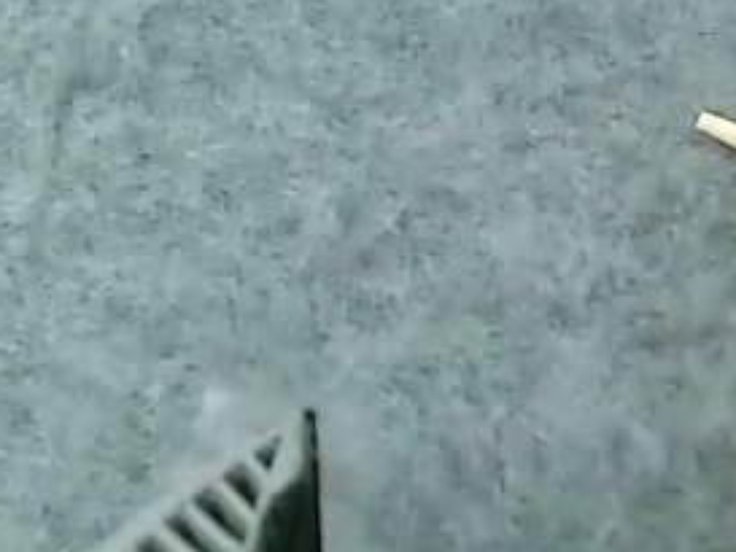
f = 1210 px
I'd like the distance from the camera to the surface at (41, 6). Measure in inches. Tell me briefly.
I'd estimate 8.8 inches.
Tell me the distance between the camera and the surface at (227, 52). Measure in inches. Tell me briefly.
I'd estimate 8.6 inches.
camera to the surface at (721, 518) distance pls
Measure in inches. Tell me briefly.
7.2 inches, roughly.
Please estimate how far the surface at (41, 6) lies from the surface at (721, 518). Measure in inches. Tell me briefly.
They're about 5.8 inches apart.
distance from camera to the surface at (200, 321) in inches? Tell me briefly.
It's 7.8 inches away.
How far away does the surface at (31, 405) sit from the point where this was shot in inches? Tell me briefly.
Somewhere near 7.7 inches.
